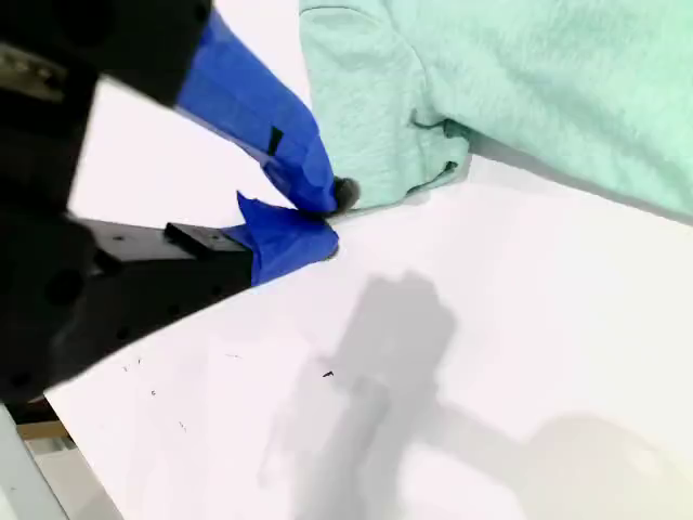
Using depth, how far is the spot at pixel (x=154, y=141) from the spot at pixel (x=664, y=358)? roughly 10.6in
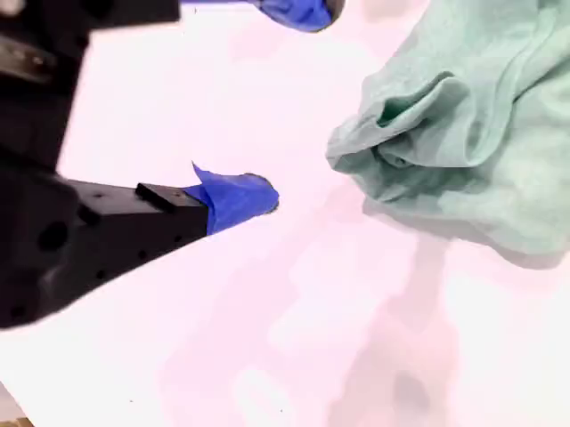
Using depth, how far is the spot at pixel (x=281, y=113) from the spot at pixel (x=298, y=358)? roughly 5.7in
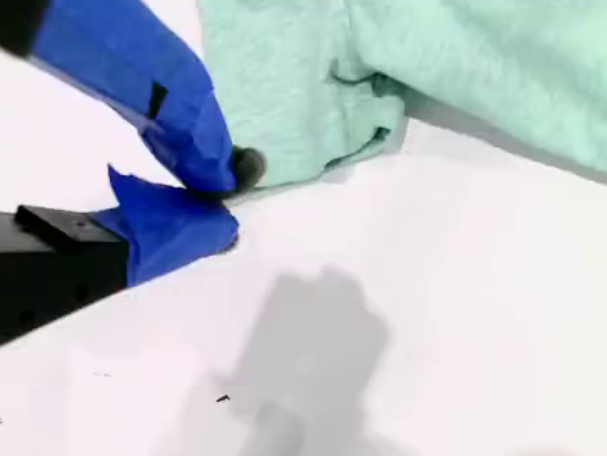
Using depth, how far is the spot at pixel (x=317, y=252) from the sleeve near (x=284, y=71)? roughly 2.2in
